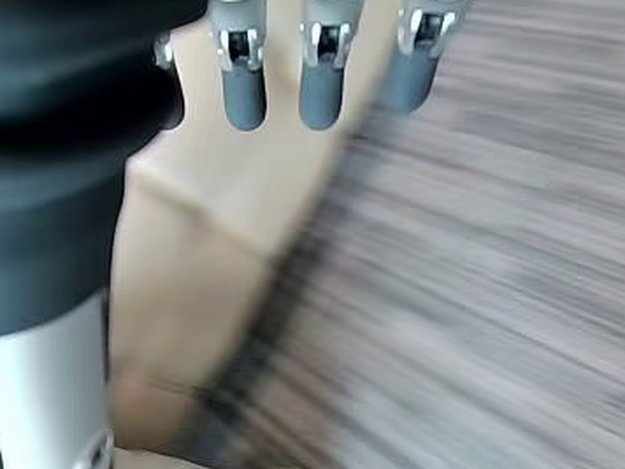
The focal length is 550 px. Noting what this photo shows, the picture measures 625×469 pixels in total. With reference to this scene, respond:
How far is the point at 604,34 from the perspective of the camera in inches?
27.07

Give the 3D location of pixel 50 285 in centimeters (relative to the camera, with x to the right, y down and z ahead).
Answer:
(-3.0, 0.6, 5.9)

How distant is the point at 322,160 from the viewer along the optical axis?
2.459 feet

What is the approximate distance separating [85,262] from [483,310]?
0.63 meters

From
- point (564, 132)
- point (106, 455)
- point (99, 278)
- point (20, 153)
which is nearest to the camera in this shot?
point (20, 153)

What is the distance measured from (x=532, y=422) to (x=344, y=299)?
0.781ft

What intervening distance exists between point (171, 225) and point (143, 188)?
0.06 meters

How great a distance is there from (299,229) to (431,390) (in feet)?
0.89

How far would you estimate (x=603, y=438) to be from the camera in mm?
568

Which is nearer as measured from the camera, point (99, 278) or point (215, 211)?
point (99, 278)

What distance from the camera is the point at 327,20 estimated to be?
14.2cm

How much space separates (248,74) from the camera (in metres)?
0.17

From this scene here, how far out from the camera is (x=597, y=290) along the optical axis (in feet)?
2.00

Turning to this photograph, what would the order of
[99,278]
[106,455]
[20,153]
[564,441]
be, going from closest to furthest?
[20,153], [99,278], [106,455], [564,441]

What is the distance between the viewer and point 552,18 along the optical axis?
2.365 ft

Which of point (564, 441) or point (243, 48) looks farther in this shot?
point (564, 441)

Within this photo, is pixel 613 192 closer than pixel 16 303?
No

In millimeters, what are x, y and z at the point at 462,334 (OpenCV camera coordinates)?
(162, 110, 652)

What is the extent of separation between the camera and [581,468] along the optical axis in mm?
567

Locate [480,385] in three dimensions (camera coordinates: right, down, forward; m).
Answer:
(0.173, 0.159, 0.628)

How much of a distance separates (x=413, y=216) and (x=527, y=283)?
0.490 feet

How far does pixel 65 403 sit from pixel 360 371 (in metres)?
0.64

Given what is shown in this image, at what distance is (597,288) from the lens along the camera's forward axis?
24.04 inches
